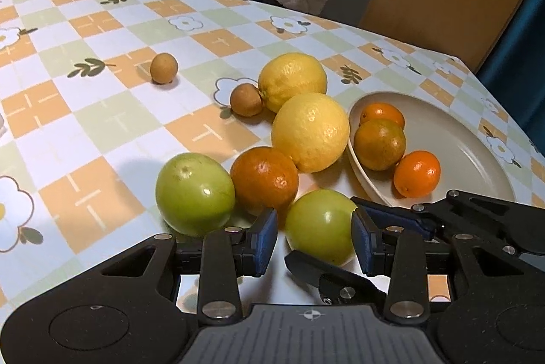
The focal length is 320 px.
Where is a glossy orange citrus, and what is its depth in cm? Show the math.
Position in the image: (264, 178)
Edge pixels: (256, 147), (275, 209)
Size in the image = √((275 − 256)² + (209 − 147)²) = 65 px
Actual size ≈ 3.9 cm
Distance = focal length × actual size / size in the image = 320 × 3.9 / 65 = 19.2 cm
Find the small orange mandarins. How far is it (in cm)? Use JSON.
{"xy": [417, 174], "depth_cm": 23.9}
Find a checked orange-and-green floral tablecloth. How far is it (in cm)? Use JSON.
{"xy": [86, 108], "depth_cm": 20.5}
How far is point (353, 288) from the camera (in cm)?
13.4
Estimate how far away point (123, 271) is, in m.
0.075
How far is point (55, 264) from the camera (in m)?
0.123
